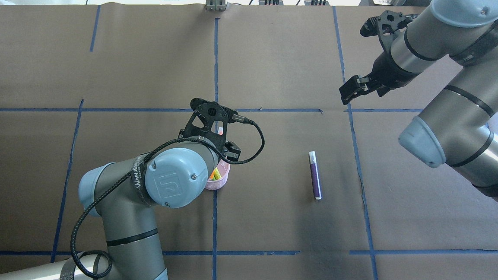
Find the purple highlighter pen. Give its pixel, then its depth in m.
(313, 159), 0.837 m
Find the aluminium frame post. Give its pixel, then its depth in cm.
(215, 0), 99.2 cm
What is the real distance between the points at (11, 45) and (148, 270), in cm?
93.9
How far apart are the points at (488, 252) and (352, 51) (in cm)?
66.5
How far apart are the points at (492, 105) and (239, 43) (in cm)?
70.6
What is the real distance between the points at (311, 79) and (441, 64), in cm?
42.6
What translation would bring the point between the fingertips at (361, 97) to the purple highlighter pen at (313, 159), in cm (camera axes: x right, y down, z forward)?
-7.4, 15.1, 13.1
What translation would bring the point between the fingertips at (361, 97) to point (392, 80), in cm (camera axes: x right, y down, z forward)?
-0.9, -0.8, -14.5
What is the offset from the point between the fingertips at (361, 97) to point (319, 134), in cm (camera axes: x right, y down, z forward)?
-4.5, 8.1, 16.9
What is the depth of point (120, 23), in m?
1.010
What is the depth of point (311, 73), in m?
0.941
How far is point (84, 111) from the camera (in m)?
0.893
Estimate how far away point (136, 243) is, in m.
0.423
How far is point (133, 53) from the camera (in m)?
0.968
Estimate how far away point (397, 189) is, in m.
0.819
